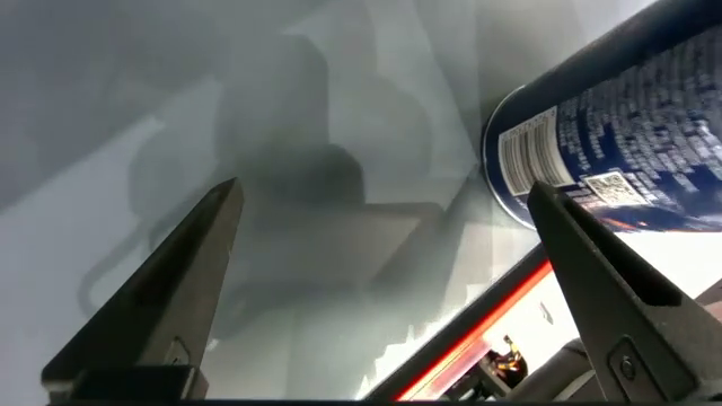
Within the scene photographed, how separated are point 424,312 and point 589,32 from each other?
155 millimetres

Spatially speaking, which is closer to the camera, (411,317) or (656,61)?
(656,61)

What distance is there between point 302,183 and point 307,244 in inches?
1.00

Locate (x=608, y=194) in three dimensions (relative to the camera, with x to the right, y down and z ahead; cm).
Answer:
(7.6, -0.5, 11.2)

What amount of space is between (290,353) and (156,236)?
0.07 m

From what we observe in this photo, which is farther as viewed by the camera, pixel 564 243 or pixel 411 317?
pixel 411 317

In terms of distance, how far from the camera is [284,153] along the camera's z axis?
15.5 cm

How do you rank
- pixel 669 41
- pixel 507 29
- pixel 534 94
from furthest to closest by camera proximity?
pixel 507 29 > pixel 534 94 > pixel 669 41

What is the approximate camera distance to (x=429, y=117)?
0.536 ft

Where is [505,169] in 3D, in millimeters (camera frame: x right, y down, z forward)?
(59, -17, 149)

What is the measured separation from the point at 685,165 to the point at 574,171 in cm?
3.0

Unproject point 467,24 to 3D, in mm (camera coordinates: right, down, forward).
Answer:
(50, -86, 170)

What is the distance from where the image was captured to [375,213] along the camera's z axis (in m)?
0.16

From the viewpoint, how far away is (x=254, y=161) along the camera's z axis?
0.15 metres

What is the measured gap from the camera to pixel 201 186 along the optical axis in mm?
150

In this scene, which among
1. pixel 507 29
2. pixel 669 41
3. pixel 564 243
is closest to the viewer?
pixel 669 41

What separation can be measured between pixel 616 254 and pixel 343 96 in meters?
0.12

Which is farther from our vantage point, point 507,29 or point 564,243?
point 507,29

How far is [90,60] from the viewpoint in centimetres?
15.0

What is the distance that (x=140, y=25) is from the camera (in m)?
0.15

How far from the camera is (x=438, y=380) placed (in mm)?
151

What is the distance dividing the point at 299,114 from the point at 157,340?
0.355 feet

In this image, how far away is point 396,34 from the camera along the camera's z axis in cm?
16.6
